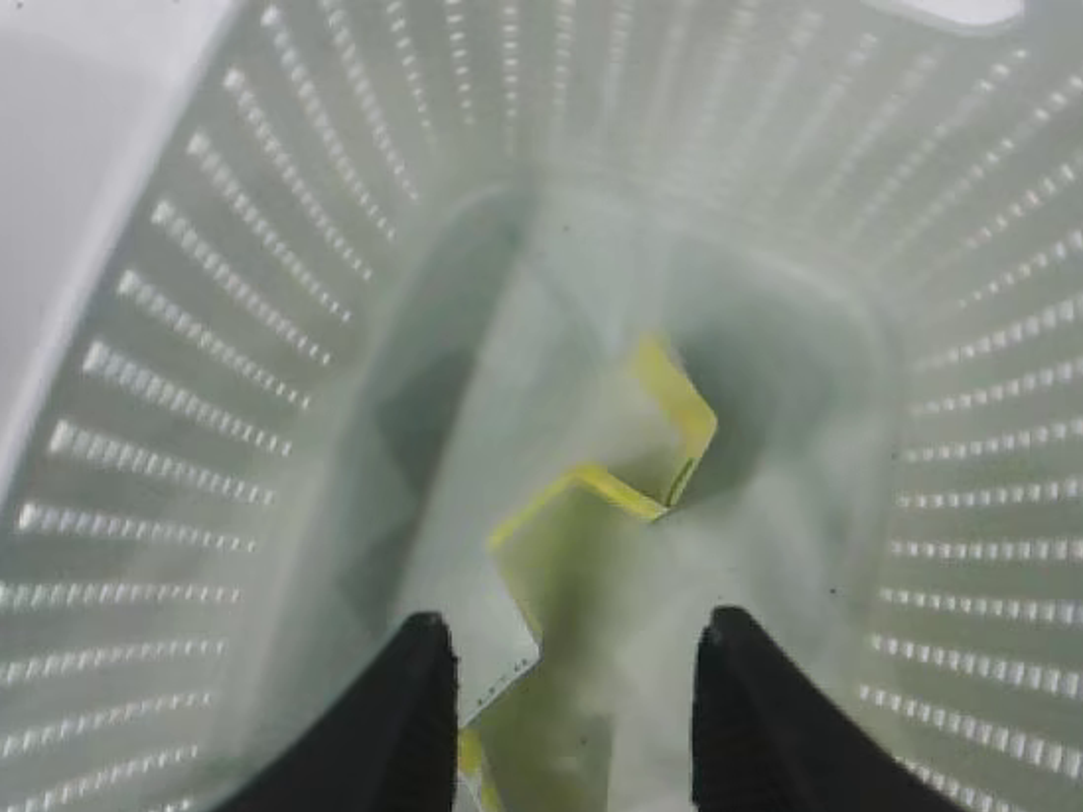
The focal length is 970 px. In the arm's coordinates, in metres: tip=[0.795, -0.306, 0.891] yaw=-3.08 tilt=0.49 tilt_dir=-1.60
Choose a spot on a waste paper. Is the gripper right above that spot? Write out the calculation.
Waste paper: at (584, 586)
Where the gripper would land: (543, 576)
Error right in the image: about 0.010 m
Error up in the image: about -0.002 m
Image right, in the arm's axes = (cos(yaw), sin(yaw)) = (cos(-3.08), sin(-3.08)) = (-0.998, -0.062)
Image up, in the arm's axes = (-sin(yaw), cos(yaw)) = (0.062, -0.998)
Move = error right * image right + error up * image up = 0.010 * (-0.998, -0.062) + (-0.002) * (0.062, -0.998) = (-0.010, 0.001) m
New position = tip + move = (0.795, -0.306) + (-0.010, 0.001) = (0.785, -0.305) m
Distance to move = sqrt((-0.010)^2 + 0.001^2) = 0.010 m
Lined up (within 0.02 m)? 0.010 < 0.02, so yes
